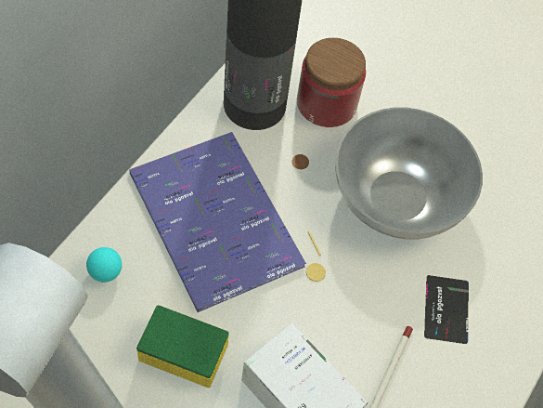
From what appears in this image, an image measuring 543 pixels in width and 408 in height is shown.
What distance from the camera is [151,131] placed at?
1964mm

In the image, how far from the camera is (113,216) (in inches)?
44.97

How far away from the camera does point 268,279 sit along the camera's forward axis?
1103 mm

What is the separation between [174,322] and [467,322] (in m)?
0.36

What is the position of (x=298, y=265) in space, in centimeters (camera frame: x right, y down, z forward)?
(3.4, 7.7, 111.6)

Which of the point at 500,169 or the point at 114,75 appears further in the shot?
the point at 114,75

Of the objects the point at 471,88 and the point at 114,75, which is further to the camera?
the point at 114,75

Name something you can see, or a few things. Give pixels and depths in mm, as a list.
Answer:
- box [302, 388]: 981 mm
- card [446, 309]: 1111 mm
- pen [387, 377]: 1052 mm
- coin [316, 271]: 1122 mm

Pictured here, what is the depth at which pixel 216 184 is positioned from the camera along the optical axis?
116.5cm

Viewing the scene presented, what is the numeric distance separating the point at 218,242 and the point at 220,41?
1.00 meters

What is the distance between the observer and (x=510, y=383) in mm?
1070

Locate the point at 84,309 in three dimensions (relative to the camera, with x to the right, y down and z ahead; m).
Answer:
(-0.225, 0.127, 1.076)

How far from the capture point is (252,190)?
45.84 inches

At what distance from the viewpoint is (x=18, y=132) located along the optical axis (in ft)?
4.84

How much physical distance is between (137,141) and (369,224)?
939mm

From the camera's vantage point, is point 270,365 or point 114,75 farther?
point 114,75

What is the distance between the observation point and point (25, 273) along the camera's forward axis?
0.53m

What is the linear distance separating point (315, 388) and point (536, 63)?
0.63 meters
